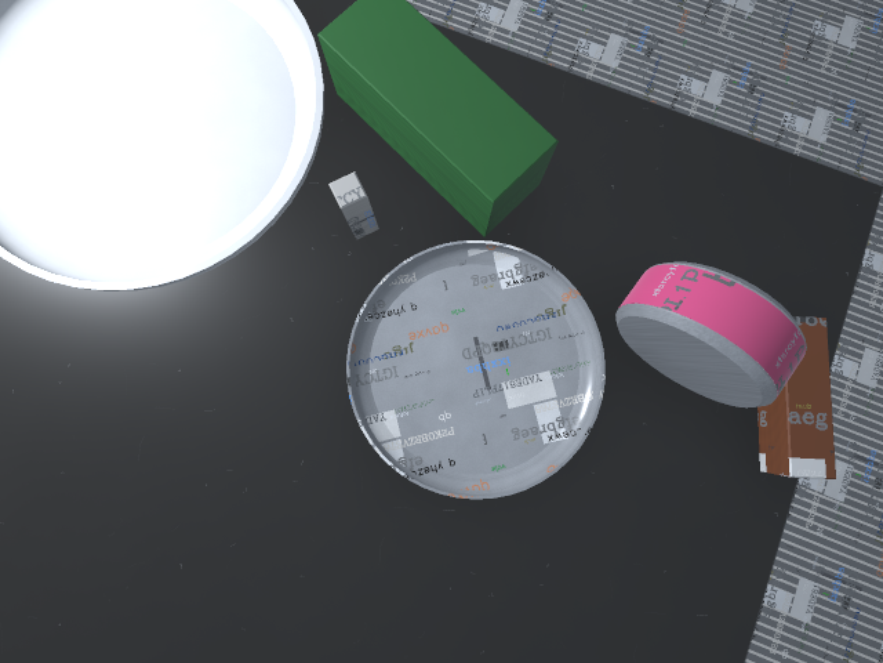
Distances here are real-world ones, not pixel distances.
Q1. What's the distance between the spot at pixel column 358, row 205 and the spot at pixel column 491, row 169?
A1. 73 mm

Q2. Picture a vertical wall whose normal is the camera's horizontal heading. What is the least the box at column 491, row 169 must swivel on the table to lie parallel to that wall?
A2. 46°

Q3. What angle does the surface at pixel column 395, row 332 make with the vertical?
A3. 90°

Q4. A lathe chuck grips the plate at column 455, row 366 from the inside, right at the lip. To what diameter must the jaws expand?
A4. 144 mm

